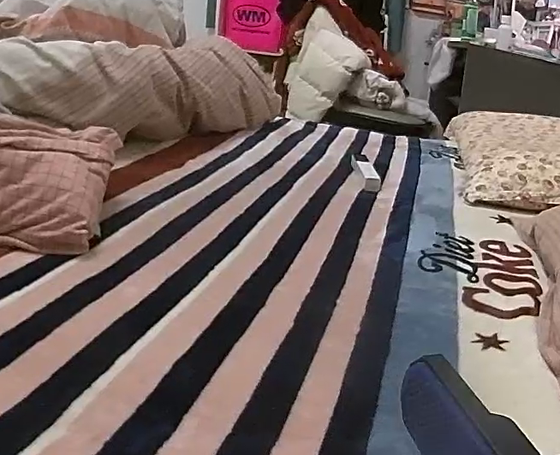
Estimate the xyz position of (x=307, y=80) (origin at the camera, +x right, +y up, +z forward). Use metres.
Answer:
(0.122, 0.580, 2.046)

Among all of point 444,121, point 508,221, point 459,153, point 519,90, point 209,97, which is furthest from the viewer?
point 444,121

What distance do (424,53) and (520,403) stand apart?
9.371ft

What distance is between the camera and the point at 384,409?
38.8 cm

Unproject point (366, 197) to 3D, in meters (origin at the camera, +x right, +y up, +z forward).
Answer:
(0.146, 0.048, 0.880)

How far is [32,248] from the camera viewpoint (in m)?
0.538

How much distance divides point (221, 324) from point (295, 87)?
1.749m

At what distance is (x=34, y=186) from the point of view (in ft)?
1.790

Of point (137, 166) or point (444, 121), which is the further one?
point (444, 121)

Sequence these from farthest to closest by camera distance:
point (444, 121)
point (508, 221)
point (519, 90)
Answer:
point (444, 121) → point (519, 90) → point (508, 221)

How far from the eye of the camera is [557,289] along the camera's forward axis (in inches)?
21.08

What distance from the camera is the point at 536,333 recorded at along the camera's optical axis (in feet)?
1.642

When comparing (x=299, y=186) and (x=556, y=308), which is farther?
(x=299, y=186)

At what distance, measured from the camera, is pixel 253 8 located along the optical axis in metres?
2.746

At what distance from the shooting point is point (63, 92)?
0.802 metres

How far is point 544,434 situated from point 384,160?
82.2 cm

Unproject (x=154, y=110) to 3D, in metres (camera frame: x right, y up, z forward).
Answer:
(-0.227, 0.215, 0.931)

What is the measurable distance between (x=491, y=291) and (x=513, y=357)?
14.0cm

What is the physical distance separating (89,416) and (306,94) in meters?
1.865

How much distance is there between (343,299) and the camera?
0.548 meters

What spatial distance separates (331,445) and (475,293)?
0.314 m

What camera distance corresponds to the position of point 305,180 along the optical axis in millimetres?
922

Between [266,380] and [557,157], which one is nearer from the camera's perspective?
[266,380]
